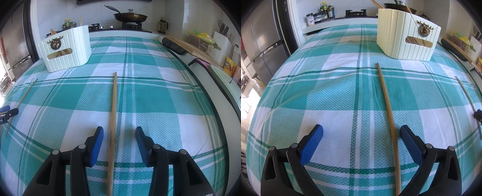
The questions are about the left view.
1. What is the distance between the camera and the surface at 91,145?
a: 0.042 metres b: 0.244 metres c: 0.136 metres d: 0.076 metres
d
2. Say which is more distant from the camera: the surface at 166,117 or the black roll located at 173,45.
a: the black roll located at 173,45 b: the surface at 166,117
a
3. How long would a straight line from the black roll located at 173,45 to the surface at 166,117 be?
a: 0.217 metres b: 0.123 metres c: 0.672 metres d: 0.381 metres
d
4. Estimate the true distance between the surface at 121,81 and the surface at 88,136.
a: 0.068 metres b: 0.130 metres c: 0.248 metres d: 0.472 metres
b
5. How far from the camera would you say the surface at 88,136 is?
a: 0.236 metres b: 0.120 metres
b
6. The surface at 56,73 is how far from the camera?
a: 0.236 metres b: 0.343 metres
a
